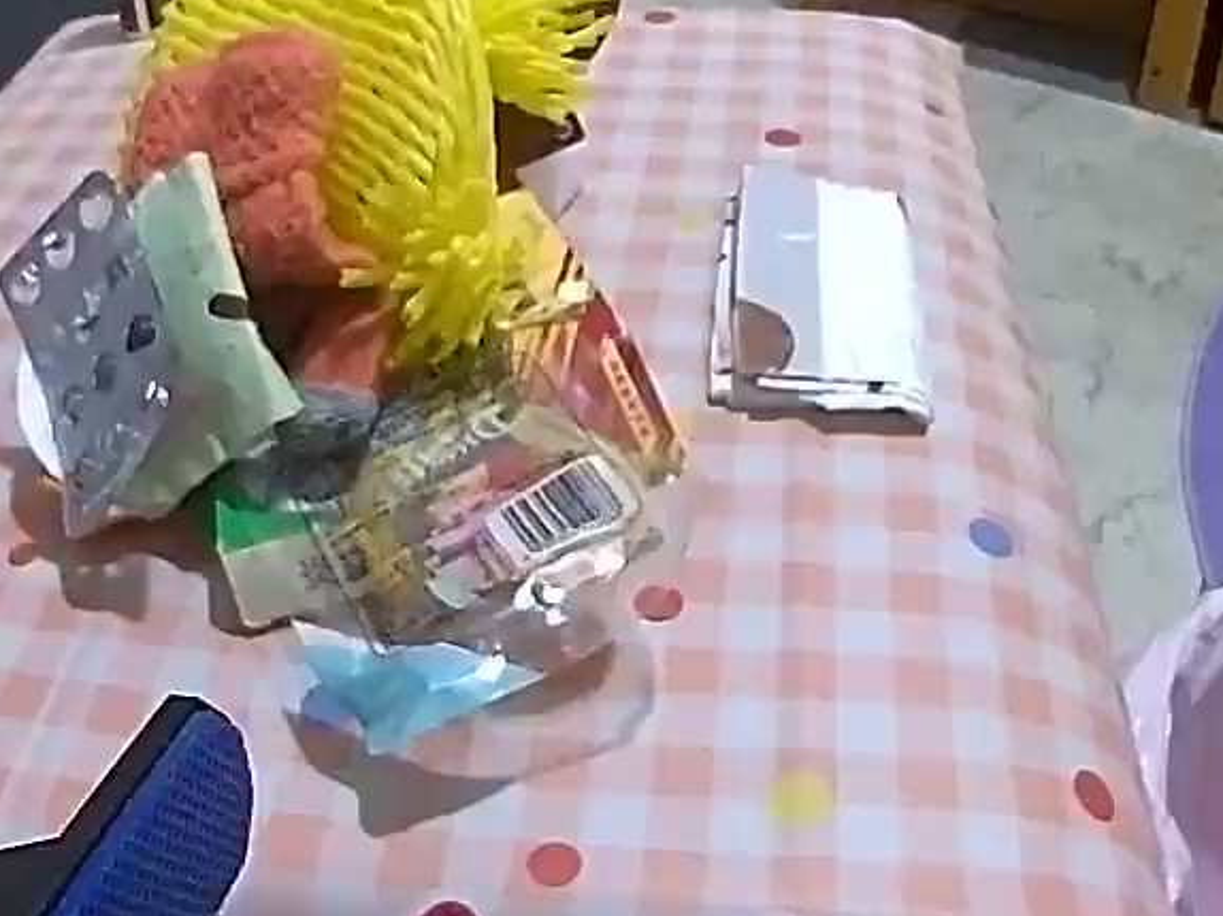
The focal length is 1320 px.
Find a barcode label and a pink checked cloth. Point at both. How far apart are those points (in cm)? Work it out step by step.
Barcode label: at (576, 499), depth: about 31.3 cm
Pink checked cloth: at (836, 787), depth: about 29.8 cm
Offset in the image plane: about 9.1 cm
Depth offset = 31.3 - 29.8 = 1.5 cm
Distance = sqrt(offset in the image plane^2 + depth offset^2) = sqrt(9.1^2 + 1.5^2) = 9.2 cm
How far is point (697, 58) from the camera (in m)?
0.59
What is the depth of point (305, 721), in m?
0.30
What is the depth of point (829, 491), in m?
0.38
